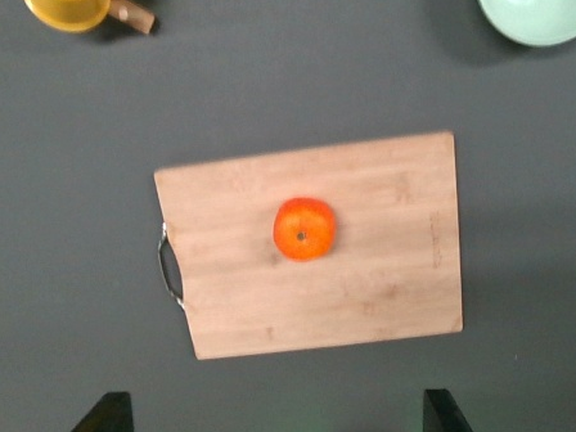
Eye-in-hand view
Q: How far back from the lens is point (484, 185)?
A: ~0.555 m.
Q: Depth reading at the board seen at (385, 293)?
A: ~0.583 m.
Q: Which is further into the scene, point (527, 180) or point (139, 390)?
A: Point (139, 390).
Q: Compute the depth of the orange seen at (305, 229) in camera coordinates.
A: ~0.510 m.
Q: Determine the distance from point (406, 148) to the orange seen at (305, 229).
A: ~0.143 m.
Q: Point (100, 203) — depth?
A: ~0.589 m.
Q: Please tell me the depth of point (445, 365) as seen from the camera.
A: ~0.616 m.
